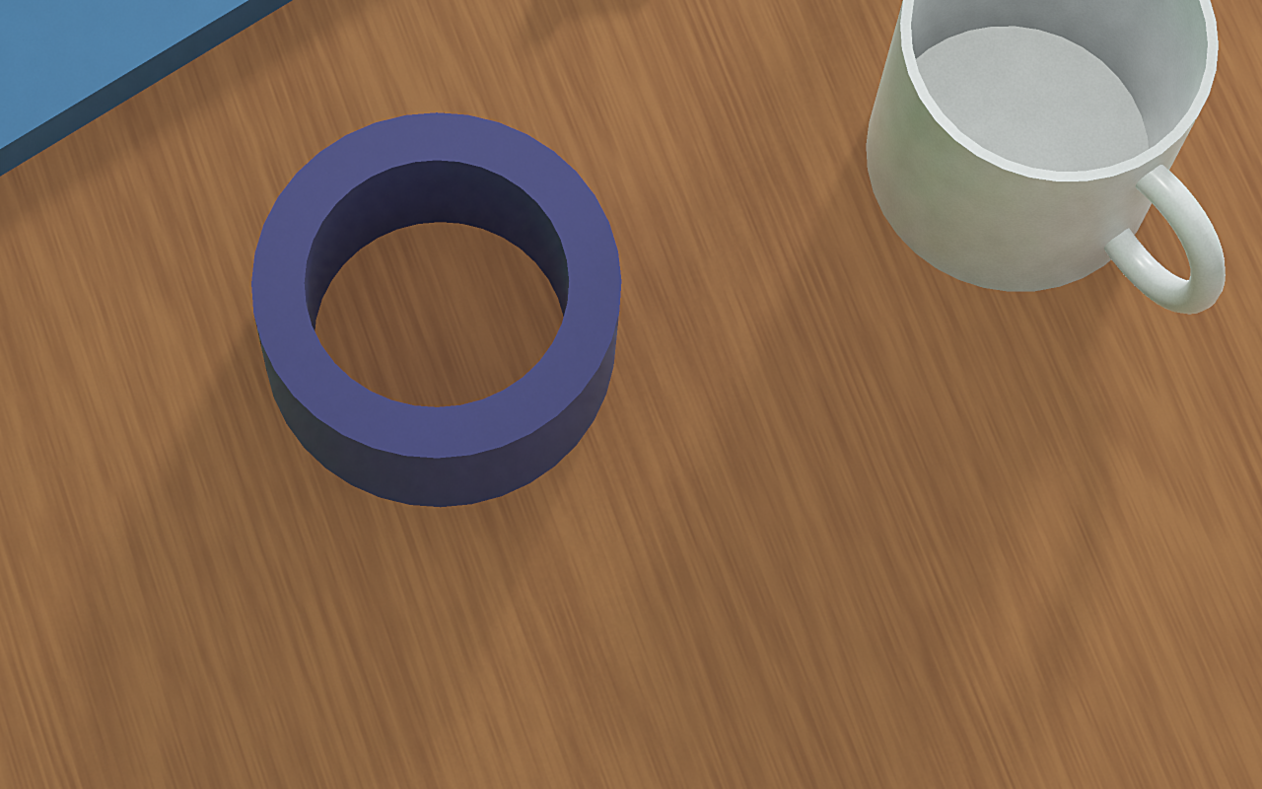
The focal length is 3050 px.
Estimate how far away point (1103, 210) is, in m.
0.880
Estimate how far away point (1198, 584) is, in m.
0.907
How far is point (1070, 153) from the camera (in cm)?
94.6
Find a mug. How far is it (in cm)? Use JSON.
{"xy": [1049, 117], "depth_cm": 95.0}
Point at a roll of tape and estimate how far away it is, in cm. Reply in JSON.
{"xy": [424, 189], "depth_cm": 90.9}
